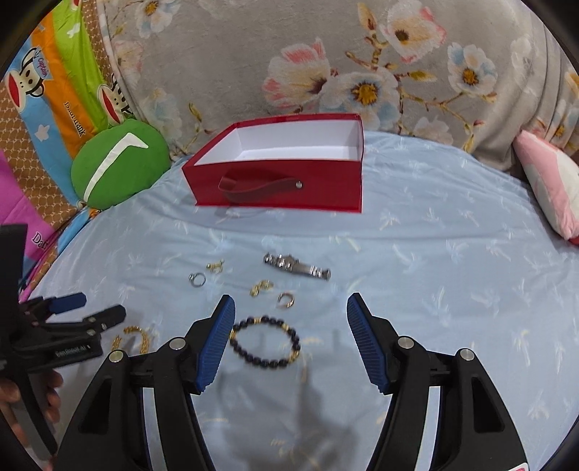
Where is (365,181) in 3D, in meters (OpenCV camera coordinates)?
(0.150, -0.124, 0.422)

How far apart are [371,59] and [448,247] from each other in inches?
17.72

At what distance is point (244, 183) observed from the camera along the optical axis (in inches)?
14.31

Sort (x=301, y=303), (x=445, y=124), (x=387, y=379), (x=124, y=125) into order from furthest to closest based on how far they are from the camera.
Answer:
(x=124, y=125) → (x=445, y=124) → (x=301, y=303) → (x=387, y=379)

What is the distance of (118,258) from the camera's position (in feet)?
1.083

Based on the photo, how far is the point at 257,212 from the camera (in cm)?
38.0

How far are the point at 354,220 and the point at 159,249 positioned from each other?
1.053ft

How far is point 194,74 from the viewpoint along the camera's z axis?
1.446 feet

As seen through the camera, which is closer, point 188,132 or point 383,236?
point 383,236

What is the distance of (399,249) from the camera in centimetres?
27.4

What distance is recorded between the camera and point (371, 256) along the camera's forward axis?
0.270 m

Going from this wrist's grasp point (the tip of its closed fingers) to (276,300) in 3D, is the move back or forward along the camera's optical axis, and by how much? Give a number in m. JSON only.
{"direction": "forward", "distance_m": 0.109}

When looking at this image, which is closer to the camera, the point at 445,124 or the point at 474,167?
the point at 474,167

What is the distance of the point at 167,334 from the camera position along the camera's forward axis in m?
0.212

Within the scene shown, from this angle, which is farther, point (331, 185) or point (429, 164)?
point (429, 164)

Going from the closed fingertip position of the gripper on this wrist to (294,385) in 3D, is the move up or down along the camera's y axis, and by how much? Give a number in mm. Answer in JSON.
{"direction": "down", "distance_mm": 86}

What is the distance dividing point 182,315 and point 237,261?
0.101 metres

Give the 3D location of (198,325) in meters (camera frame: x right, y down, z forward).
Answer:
(-0.040, 0.035, 0.086)

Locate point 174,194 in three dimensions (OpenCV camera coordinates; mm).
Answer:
(-285, -121, 490)

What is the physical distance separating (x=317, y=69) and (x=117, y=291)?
615mm

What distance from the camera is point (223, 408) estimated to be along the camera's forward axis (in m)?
0.151

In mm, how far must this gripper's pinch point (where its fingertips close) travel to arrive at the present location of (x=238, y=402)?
115

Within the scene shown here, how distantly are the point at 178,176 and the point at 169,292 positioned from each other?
0.385 meters

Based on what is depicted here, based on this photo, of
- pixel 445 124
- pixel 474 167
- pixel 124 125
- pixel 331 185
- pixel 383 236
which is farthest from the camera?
pixel 124 125

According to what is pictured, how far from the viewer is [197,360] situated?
6.8 cm

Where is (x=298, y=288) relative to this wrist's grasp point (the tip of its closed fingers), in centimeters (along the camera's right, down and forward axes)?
(0.8, 1.4, 11.9)

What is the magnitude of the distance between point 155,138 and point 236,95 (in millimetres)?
324
